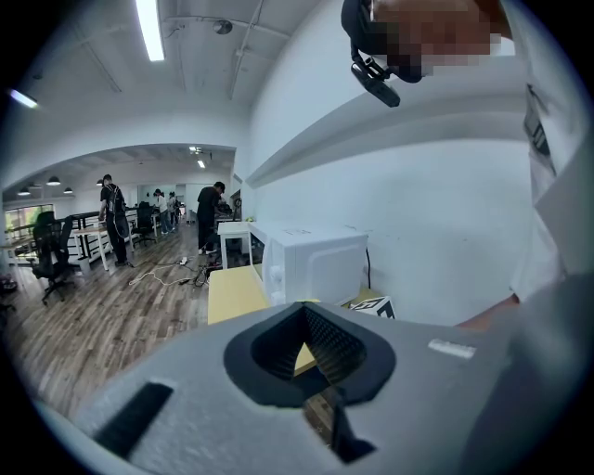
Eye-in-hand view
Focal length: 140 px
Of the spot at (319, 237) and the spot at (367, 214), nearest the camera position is the spot at (319, 237).
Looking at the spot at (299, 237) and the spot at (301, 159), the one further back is the spot at (301, 159).
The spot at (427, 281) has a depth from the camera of 36.9 centimeters.
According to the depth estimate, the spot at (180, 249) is 263.3 centimeters from the camera.
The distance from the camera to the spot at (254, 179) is 210.1 centimeters.
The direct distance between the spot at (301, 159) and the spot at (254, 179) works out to 136.6 centimeters.
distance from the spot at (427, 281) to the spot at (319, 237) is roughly 41.3 centimeters
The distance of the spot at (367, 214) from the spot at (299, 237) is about 38.7 centimeters.
